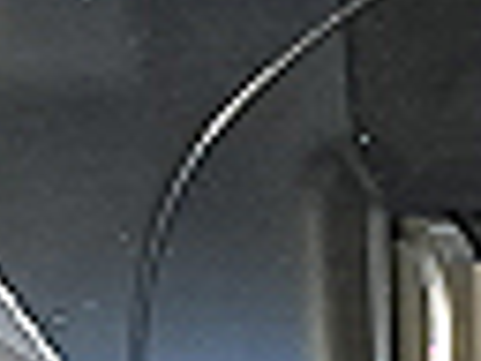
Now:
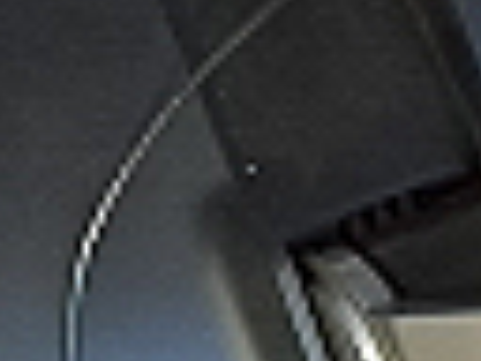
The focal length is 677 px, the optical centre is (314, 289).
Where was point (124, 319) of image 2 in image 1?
[216, 218]
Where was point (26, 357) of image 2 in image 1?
[120, 218]
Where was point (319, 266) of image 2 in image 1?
[412, 226]
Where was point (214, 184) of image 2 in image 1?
[332, 135]
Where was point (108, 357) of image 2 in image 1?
[191, 246]
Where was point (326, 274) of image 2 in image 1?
[418, 232]
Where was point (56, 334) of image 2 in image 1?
[153, 208]
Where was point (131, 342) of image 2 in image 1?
[215, 240]
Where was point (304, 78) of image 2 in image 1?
[436, 82]
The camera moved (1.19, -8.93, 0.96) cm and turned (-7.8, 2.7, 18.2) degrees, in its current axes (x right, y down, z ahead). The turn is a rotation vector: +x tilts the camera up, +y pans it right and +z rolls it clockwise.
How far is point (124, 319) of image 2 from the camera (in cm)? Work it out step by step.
Same point in image 1: (216, 218)
Lens distortion: small
Corrected for the turn = (216, 218) rotated by (7.8, -2.7, -18.2) degrees = (149, 164)
Shift in y = 164 - 319 = -155 px
Pixels from centre = 164 - 289 = -125 px
Depth = (focal length × move down - pixels from centre × move ahead) / shift = (677 × (-8.93) - (-125) × 0.96) / (-155) = (-6045.61 - (-120)) / (-155) = -5925.61 / (-155) = 38.2 cm
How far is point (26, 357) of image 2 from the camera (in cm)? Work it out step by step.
Same point in image 1: (120, 218)
Lens distortion: small
Corrected for the turn = (120, 218) rotated by (7.8, -2.7, -18.2) degrees = (54, 195)
Shift in y = 195 - 357 = -162 px
Pixels from centre = 195 - 289 = -94 px
Depth = (focal length × move down - pixels from centre × move ahead) / shift = (677 × (-8.93) - (-94) × 0.96) / (-162) = (-6045.61 - (-90.24)) / (-162) = -5955.37 / (-162) = 36.8 cm
